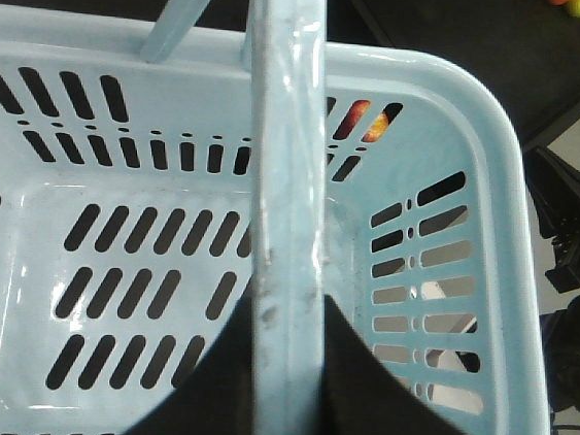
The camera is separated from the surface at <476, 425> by 9 inches.
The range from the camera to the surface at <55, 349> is 12 inches.
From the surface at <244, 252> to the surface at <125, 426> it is 5 inches.
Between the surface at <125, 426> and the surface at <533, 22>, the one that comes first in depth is the surface at <125, 426>.
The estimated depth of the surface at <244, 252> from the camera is 13 inches.
